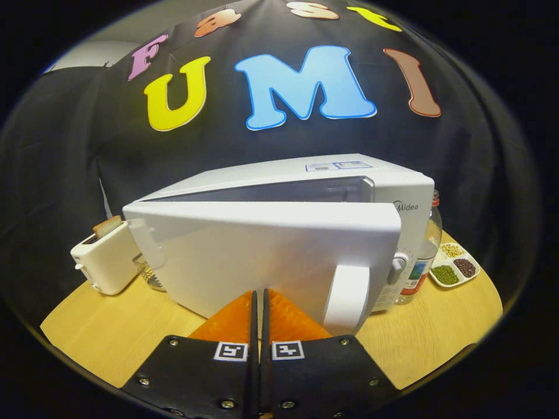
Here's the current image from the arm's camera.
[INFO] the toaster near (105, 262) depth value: 0.30 m
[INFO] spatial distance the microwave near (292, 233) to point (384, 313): 0.26 m
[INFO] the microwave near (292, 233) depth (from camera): 0.11 m
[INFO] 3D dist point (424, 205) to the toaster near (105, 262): 0.60 m
